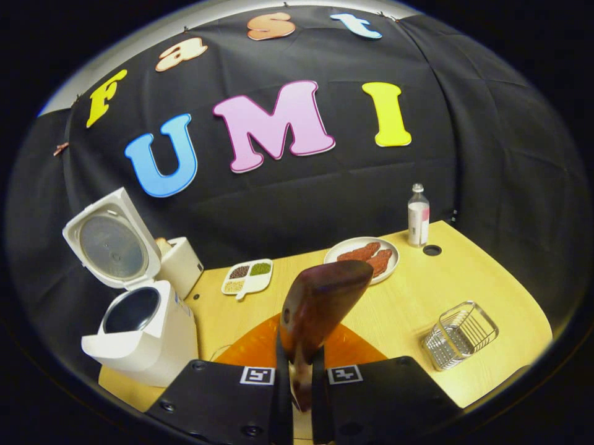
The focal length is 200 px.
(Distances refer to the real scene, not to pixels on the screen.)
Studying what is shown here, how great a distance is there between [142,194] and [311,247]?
712mm

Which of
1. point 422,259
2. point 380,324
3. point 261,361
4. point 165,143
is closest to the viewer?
point 261,361

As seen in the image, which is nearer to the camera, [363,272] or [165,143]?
[363,272]

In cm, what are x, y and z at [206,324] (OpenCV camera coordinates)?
(-22.6, 28.4, 39.2)

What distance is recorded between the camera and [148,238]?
335mm

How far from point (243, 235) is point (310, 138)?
0.449 metres

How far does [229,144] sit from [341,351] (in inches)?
26.01

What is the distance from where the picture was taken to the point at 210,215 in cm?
66.0

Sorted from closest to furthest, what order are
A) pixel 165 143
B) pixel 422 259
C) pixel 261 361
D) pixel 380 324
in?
1. pixel 261 361
2. pixel 380 324
3. pixel 422 259
4. pixel 165 143

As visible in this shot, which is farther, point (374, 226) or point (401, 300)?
point (374, 226)

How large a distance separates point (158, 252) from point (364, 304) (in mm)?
471

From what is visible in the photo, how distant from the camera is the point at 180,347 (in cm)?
23.2

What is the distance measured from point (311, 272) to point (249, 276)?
1.699ft

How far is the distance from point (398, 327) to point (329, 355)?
0.994ft

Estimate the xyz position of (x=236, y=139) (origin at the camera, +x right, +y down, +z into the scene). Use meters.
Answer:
(-0.197, -0.307, 0.570)

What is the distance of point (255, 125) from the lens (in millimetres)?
558

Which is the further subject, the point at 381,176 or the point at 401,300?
the point at 381,176

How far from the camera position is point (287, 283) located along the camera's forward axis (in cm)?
50.5

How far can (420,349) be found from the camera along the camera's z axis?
21.5 cm

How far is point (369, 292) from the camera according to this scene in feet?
1.306

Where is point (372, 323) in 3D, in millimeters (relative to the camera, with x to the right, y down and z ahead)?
(144, 218, 312)

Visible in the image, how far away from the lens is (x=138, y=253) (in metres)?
0.340

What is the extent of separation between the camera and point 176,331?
0.828 feet
